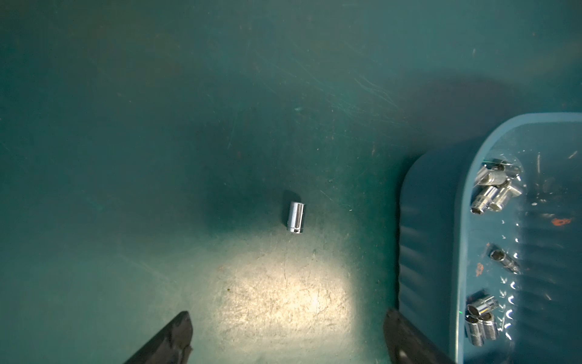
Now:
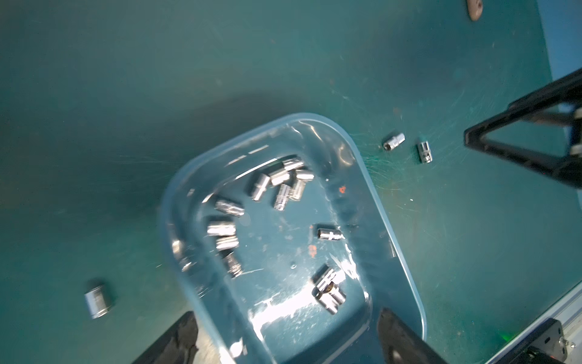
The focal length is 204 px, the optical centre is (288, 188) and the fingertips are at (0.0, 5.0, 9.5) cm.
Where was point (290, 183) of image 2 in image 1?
[499, 188]
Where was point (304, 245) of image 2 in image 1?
[474, 259]
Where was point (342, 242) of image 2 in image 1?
[510, 277]
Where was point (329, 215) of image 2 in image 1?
[508, 242]
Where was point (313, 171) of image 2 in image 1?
[523, 189]
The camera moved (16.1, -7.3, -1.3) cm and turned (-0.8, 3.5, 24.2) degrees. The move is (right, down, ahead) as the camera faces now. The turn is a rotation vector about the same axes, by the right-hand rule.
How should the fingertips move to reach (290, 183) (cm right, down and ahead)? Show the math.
Match in image 1: (499, 188)
Lens distortion: small
Corrected for the turn = (499, 188) rotated by (0.8, -3.5, -24.2) degrees = (458, 106)
Shift in x = 458 - 290 = 168 px
Pixels from centre = 458 - 288 = 170 px
Depth = (focal length · move right - pixels from centre · move ahead) / shift = (204 · 16.1 - 170 · (-1.3)) / 168 = (3284.4 - (-221)) / 168 = 3505.4 / 168 = 20.9 cm
Right of the camera = (x - centre x) · depth / focal length = (290 - 288) · 20.9 / 204 = 0.2 cm
Down from the camera = (y - centre y) · depth / focal length = (183 - 188) · 20.9 / 204 = -0.5 cm
Offset = (right, down, depth) - fingertips = (0.2, -0.5, 20.9) - (0.0, 5.0, 9.5) = (0.2, -5.5, 11.4) cm
Between the fingers? no
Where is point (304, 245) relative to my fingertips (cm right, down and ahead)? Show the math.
Match in image 1: (474, 259)
Lens distortion: small
Corrected for the turn = (474, 259) rotated by (0.8, -3.5, -24.2) degrees = (463, 177)
Shift in x = 463 - 304 = 159 px
Pixels from centre = 463 - 288 = 175 px
Depth = (focal length · move right - pixels from centre · move ahead) / shift = (204 · 16.1 - 175 · (-1.3)) / 159 = (3284.4 - (-227.5)) / 159 = 3511.9 / 159 = 22.1 cm
Right of the camera ≈ 1.7 cm
Down from the camera ≈ 5.7 cm
Offset = (right, down, depth) - fingertips = (1.7, 5.7, 22.1) - (0.0, 5.0, 9.5) = (1.7, 0.7, 12.6) cm
Between the fingers? no
